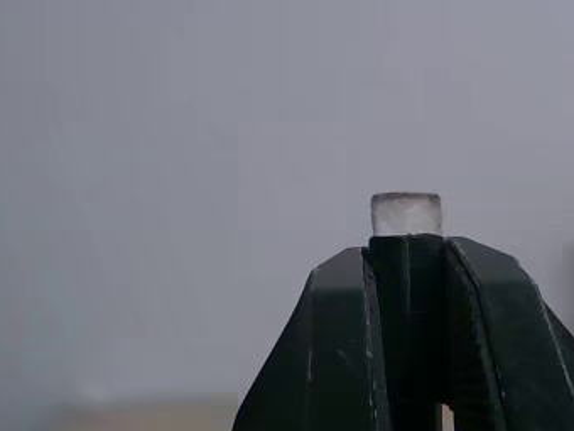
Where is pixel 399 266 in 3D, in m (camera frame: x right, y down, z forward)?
(0.016, 0.007, 0.091)

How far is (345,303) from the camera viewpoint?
0.252 ft

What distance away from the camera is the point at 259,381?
0.230 feet

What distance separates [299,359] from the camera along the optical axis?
7.0 cm

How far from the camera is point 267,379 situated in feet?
0.229

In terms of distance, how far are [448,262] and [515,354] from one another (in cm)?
2.3

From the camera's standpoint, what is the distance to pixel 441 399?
0.090 m

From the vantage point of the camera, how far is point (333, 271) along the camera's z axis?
87 millimetres

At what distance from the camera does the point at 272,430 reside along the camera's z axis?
0.064m

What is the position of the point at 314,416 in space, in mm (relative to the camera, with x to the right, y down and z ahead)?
(3, 19, 63)

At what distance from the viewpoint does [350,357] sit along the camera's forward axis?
0.068 metres

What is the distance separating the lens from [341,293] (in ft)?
0.259

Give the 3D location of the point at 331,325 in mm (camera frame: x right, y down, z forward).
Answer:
(5, 12, 73)
